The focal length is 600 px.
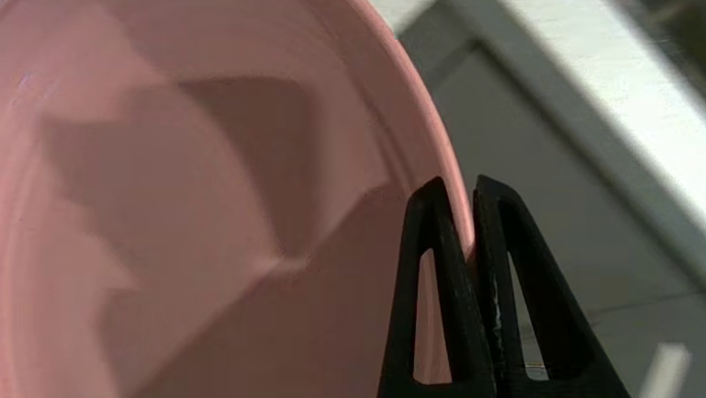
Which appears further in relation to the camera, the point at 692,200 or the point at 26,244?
the point at 692,200

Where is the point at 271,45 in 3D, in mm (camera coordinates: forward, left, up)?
(166, 21, 41)

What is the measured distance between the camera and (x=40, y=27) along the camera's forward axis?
191 mm

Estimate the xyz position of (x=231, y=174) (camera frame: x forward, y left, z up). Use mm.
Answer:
(180, 35, 7)

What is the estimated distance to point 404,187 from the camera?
142mm

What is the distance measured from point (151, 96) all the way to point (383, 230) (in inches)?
3.53

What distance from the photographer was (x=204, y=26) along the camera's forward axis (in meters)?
0.176

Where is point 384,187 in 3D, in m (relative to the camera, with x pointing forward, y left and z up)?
(0.147, -0.008, 0.002)

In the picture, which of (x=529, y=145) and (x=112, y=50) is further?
(x=529, y=145)

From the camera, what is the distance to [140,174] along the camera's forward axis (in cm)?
19.6

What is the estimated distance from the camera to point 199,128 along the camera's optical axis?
0.185 m

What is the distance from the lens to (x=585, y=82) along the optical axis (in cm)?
46.4

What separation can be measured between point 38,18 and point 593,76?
405mm

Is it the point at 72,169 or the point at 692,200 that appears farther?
the point at 692,200

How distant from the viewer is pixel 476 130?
1.939 feet

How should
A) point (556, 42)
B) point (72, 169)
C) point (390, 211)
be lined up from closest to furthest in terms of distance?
point (390, 211)
point (72, 169)
point (556, 42)

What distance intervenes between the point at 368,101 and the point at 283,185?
37 millimetres

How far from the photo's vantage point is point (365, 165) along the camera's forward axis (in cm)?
15.1

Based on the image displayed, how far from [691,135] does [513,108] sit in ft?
0.521

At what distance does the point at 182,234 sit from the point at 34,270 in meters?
0.059

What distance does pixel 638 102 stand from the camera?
0.484 m

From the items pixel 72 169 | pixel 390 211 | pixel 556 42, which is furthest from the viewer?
pixel 556 42

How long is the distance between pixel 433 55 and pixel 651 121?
204 millimetres
